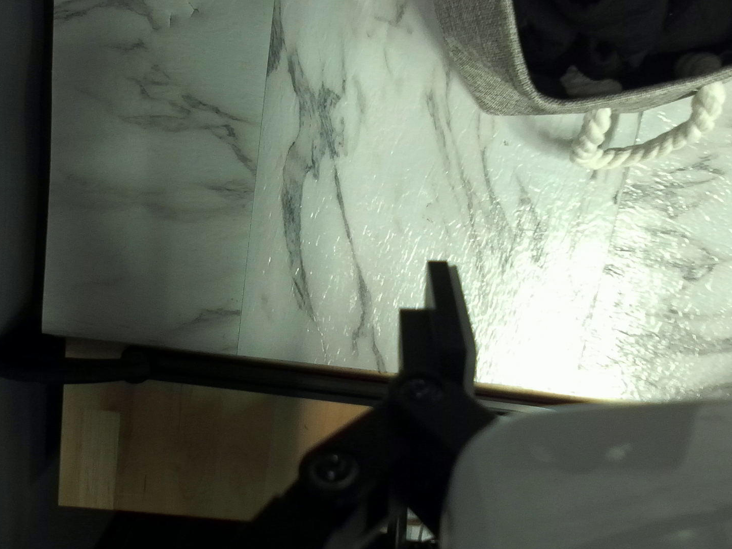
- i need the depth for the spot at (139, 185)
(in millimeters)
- Maybe 441 millimeters.
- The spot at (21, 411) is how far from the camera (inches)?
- Its depth is about 18.4 inches.
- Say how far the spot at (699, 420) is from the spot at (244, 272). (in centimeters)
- Around 41.6 centimeters.
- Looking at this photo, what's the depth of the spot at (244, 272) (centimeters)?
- I'd estimate 46.1 centimeters.
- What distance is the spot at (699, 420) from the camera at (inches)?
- It's 2.8 inches away.
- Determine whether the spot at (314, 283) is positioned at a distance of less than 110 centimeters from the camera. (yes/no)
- Yes
